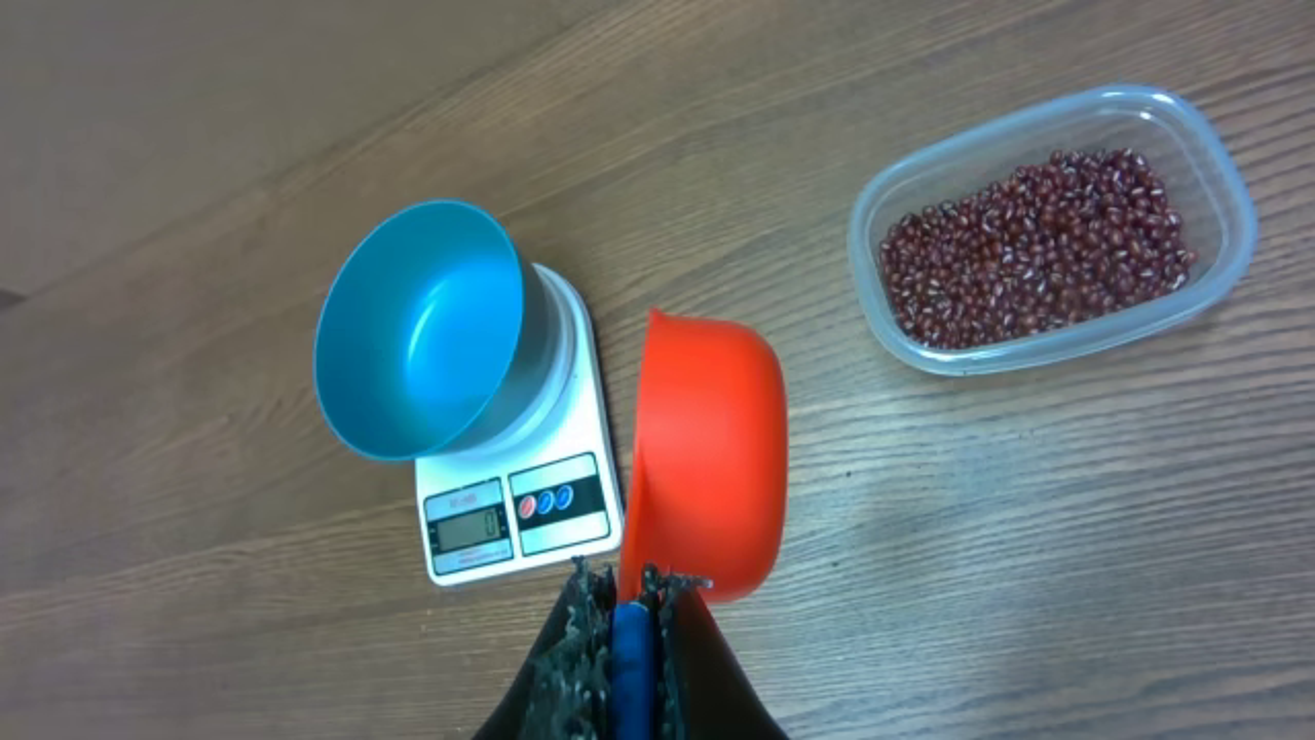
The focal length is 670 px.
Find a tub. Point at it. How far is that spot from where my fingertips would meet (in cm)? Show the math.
Where the fingertips would meet: pixel (650, 612), depth ≈ 9.5 cm
Tub: pixel (1217, 190), depth ≈ 28.4 cm
Ahead = object depth - fingertip depth = 28.4 - 9.5 = 18.9 cm
Right of the fingertips ≈ 24.3 cm
Down from the fingertips ≈ -11.1 cm
Total distance = sqrt(ahead^2 + right^2 + down^2) = sqrt(18.9^2 + 24.3^2 + (-11.1)^2) = 32.7 cm
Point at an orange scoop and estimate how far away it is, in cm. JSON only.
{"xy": [709, 463], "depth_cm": 11.1}
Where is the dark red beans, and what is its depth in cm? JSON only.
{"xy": [1038, 247], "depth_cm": 32.8}
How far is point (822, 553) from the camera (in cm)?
37.8
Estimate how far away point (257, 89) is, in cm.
58.6
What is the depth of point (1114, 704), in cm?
30.9
